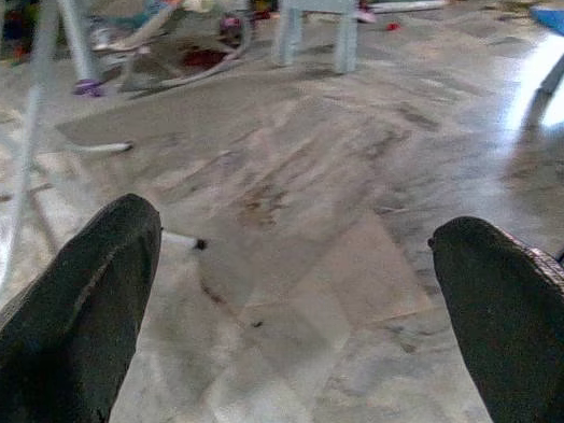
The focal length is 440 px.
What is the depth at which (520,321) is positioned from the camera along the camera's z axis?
74 millimetres

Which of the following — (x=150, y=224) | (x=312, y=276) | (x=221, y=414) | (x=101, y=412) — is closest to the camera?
(x=101, y=412)

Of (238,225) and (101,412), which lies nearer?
(101,412)

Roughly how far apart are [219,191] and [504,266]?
1.14 m

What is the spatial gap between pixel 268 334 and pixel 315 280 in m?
0.17

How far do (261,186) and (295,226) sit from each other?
0.566ft

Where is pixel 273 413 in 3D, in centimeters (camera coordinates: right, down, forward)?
(-1.5, 37.5, 80.1)

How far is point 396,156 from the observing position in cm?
135.6

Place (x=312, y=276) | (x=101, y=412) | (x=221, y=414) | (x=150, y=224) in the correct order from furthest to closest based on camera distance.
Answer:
(x=312, y=276)
(x=221, y=414)
(x=150, y=224)
(x=101, y=412)

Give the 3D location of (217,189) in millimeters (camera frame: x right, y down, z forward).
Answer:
(-178, -58, 1202)

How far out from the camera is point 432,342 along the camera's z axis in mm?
919

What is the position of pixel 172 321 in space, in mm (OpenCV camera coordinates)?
(-232, 234, 914)

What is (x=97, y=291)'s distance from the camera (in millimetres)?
67

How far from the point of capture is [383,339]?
36.03 inches

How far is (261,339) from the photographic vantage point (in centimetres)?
89.8

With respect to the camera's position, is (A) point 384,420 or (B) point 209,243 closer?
(A) point 384,420

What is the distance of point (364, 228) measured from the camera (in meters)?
1.13

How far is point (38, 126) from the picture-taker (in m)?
0.71

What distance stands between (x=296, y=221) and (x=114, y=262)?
106.3 cm

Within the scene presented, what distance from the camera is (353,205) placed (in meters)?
1.19

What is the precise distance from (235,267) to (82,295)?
966 mm

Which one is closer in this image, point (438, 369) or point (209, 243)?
point (438, 369)

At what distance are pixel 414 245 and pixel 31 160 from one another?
0.86 meters
